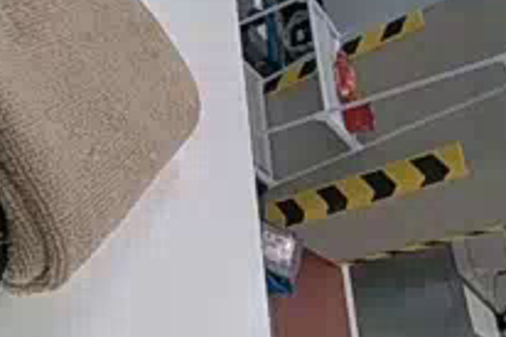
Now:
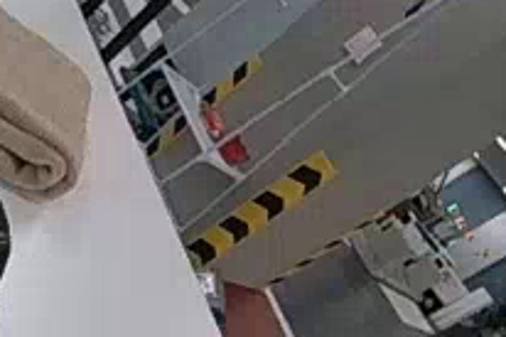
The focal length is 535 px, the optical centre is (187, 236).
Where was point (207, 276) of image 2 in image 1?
[287, 241]
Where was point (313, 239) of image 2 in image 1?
[413, 234]
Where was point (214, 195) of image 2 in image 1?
[322, 158]
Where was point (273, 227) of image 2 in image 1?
[374, 210]
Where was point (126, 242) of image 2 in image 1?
[194, 312]
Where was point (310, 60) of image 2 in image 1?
[483, 34]
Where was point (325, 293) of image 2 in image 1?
[403, 283]
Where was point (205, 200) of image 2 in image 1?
[309, 160]
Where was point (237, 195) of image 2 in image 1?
[346, 165]
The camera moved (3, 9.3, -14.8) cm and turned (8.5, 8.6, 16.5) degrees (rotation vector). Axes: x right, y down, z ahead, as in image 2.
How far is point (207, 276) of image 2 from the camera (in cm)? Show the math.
Match in image 1: (287, 241)
Lens distortion: small
With the camera's turn undone = (287, 241) rotated by (-8.5, -8.6, -16.5) degrees = (216, 302)
Shift in y = 302 - 276 = 26 px
Pixels from centre = 302 - 236 = 66 px
Depth = (focal length · move down - pixels from centre · move ahead) / shift = (535 · 9.3 - 66 · (-14.8)) / 26 = (4975.5 - (-976.8)) / 26 = 5952.3 / 26 = 228.9 cm
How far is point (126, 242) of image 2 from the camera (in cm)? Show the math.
Match in image 1: (194, 312)
Lens distortion: small
With the camera's turn undone = (194, 312) rotated by (-8.5, -8.6, -16.5) degrees = (147, 401)
Shift in y = 401 - 242 = 159 px
Pixels from centre = 401 - 236 = 165 px
Depth = (focal length · move down - pixels from centre · move ahead) / shift = (535 · 9.3 - 165 · (-14.8)) / 159 = (4975.5 - (-2442)) / 159 = 7417.5 / 159 = 46.7 cm
